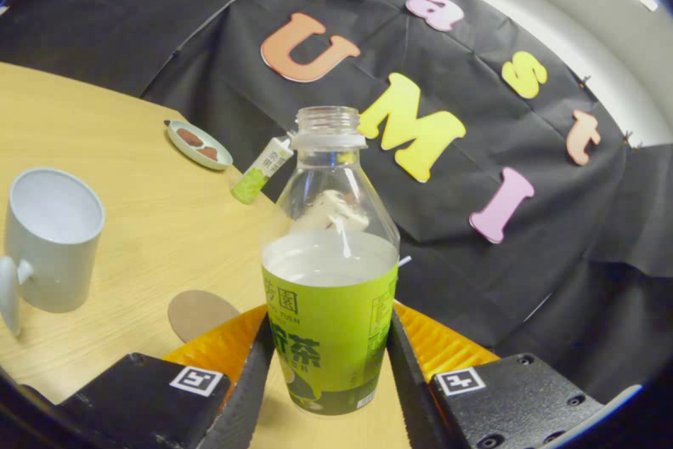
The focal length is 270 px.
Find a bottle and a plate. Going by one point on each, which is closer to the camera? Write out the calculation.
Bottle: at (331, 233), depth: about 10.4 cm
Plate: at (222, 162), depth: about 66.7 cm
Compare the depths: 10.4 < 66.7
Closer: bottle
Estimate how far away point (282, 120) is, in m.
0.807
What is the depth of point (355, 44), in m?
0.814
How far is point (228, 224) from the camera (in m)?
0.483
